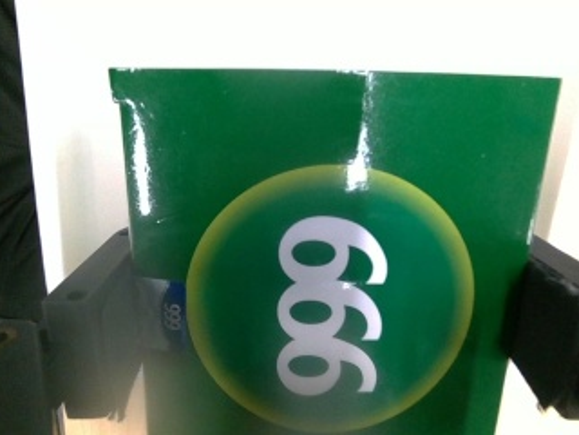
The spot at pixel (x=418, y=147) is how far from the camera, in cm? 7.0 cm.
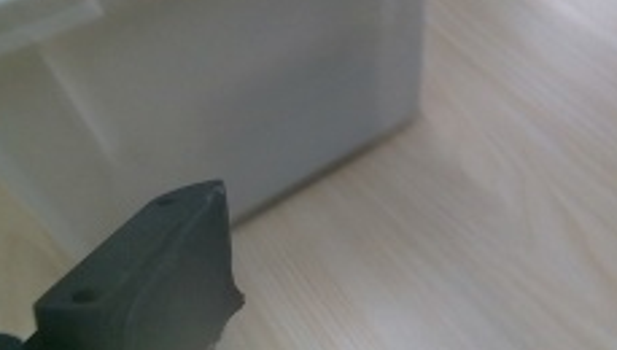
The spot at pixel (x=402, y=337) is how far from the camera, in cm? 20.8 cm.
